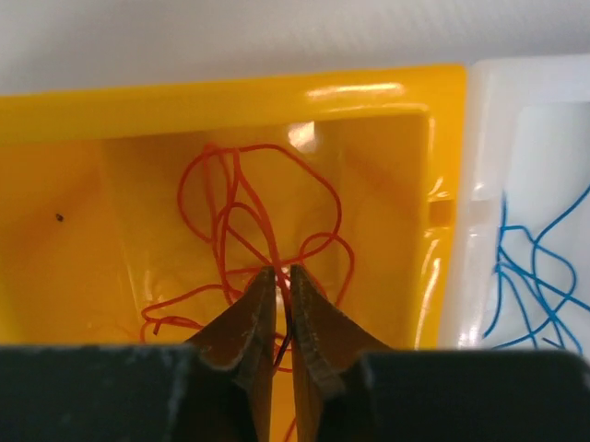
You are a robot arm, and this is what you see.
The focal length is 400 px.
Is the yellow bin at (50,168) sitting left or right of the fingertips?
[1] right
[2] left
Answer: [2] left
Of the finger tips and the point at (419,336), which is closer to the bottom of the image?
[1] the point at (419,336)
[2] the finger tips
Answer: [1] the point at (419,336)
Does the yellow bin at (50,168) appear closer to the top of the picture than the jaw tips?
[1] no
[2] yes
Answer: [2] yes
